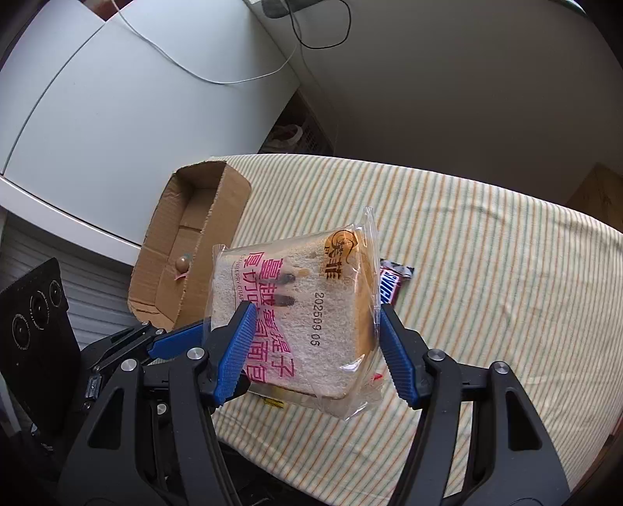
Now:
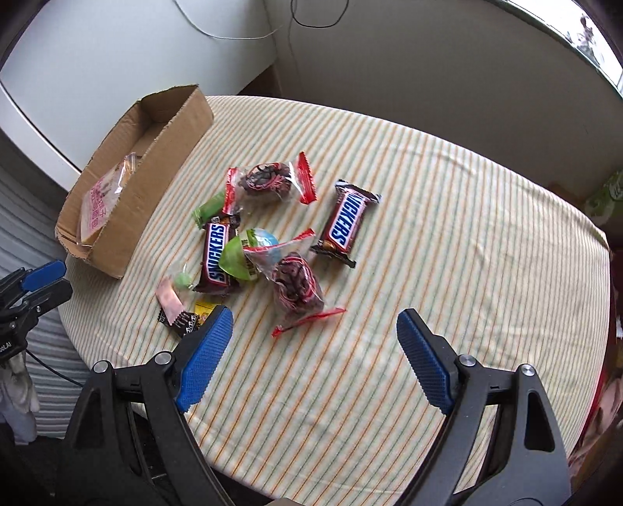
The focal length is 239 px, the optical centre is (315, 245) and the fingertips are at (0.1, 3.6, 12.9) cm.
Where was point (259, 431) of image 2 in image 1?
[318, 457]
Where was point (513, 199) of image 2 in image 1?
[548, 242]
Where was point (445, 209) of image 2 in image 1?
[476, 271]
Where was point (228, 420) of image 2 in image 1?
[296, 450]
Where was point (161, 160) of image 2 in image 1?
[213, 245]
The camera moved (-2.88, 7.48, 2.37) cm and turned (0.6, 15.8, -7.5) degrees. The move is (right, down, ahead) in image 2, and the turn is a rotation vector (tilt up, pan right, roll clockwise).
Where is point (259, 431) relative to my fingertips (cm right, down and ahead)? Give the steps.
Match in image 1: (318, 457)
Lens distortion: too large to triangulate
Depth by eye: about 14.1 cm
Right of the camera: about -4.4 cm
Down from the camera: about 14.5 cm
Offset = (right, down, depth) - fingertips = (-4.4, 14.5, 14.1) - (0.1, 3.6, 12.9) = (-4.5, 10.9, 1.2) cm
Between the fingers? no
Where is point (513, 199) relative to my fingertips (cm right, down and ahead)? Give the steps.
Match in image 1: (548, 242)
Lens distortion: too large to triangulate
Depth by eye: about 18.5 cm
Right of the camera: about 21.1 cm
Down from the camera: about -4.9 cm
Offset = (right, down, depth) - fingertips = (21.1, -4.9, 18.5) - (0.1, 3.6, 12.9) = (21.0, -8.5, 5.6) cm
Between the fingers? no
